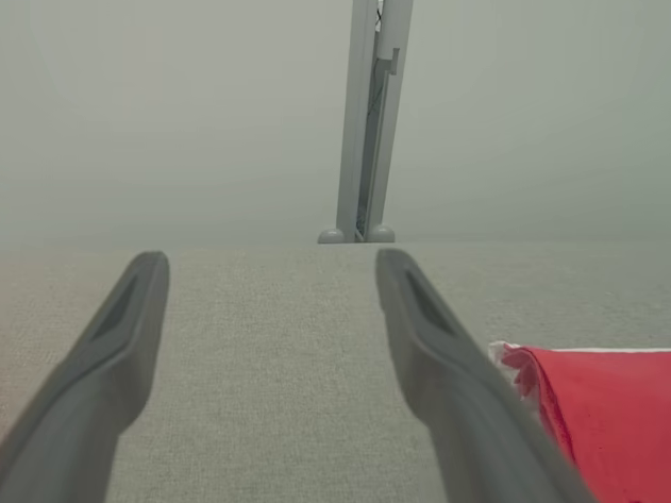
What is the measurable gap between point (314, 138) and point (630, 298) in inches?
16.87

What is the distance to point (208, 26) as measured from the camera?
62.0 centimetres

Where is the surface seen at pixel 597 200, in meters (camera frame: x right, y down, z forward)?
(0.393, -0.078, 0.822)

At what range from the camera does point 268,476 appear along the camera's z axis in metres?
0.26

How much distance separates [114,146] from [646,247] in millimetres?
631

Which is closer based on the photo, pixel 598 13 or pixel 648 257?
pixel 648 257

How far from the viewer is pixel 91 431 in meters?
0.07

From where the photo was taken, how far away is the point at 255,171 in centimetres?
72.6

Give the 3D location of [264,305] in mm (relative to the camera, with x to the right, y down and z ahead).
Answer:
(-53, 40, 390)

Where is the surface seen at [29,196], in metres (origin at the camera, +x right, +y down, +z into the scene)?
(-0.433, -0.078, 0.697)

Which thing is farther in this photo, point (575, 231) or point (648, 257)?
point (575, 231)

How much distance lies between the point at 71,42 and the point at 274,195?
33.1 cm

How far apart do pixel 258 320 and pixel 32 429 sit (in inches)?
12.14

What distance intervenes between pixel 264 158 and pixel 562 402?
21.81 inches

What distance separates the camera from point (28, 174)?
26.81 inches

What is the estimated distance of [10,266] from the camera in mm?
433

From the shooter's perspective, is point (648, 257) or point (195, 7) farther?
point (195, 7)

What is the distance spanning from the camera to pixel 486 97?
722 millimetres

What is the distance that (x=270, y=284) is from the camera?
16.62 inches

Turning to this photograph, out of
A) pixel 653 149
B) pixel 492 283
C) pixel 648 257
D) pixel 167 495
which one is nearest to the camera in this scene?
pixel 167 495

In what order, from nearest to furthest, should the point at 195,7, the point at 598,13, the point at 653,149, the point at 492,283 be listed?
the point at 492,283
the point at 195,7
the point at 598,13
the point at 653,149

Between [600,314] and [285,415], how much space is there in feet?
0.83

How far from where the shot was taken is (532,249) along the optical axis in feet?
1.67
